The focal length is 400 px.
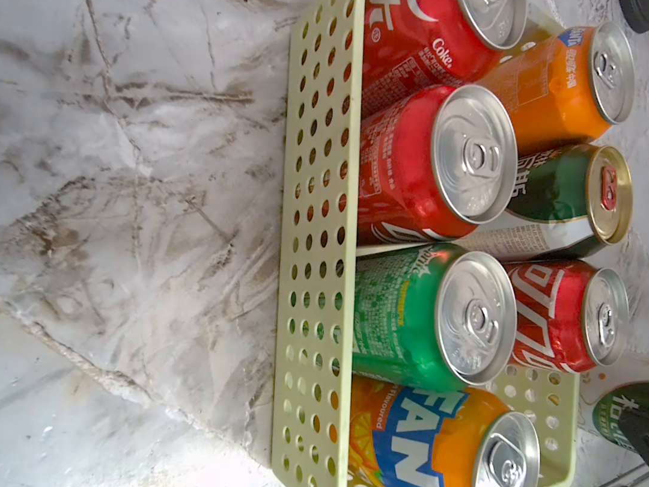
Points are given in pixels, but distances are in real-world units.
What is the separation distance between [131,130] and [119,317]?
9.2cm

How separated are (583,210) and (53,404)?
293 millimetres

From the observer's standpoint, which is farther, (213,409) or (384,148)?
(213,409)

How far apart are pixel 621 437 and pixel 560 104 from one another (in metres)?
0.217

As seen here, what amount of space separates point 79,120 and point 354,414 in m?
0.201

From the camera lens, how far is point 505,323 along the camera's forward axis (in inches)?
7.39

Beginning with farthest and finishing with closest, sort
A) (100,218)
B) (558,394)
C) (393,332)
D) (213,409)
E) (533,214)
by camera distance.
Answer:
(558,394), (533,214), (213,409), (100,218), (393,332)

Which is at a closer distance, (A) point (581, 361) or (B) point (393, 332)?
(B) point (393, 332)

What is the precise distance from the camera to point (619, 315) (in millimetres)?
257

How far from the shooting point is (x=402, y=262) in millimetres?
188

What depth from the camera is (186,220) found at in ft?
0.739

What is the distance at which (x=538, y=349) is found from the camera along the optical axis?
238mm

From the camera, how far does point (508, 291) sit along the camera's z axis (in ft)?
0.623

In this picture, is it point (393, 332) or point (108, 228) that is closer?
point (393, 332)

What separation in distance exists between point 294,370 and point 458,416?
3.45 inches

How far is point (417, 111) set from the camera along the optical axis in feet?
0.594

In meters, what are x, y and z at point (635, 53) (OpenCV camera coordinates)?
(0.390, -0.220, 0.575)

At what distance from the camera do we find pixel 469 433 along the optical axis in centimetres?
17.6

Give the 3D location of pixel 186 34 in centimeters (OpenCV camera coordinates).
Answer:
(-7.8, -10.8, 23.5)

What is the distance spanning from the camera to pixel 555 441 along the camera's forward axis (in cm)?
29.0

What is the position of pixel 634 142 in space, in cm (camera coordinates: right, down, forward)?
(39.4, -11.6, 56.7)

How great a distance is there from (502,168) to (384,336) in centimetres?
9.0

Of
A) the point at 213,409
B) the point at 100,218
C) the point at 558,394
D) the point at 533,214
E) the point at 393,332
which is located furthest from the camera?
the point at 558,394
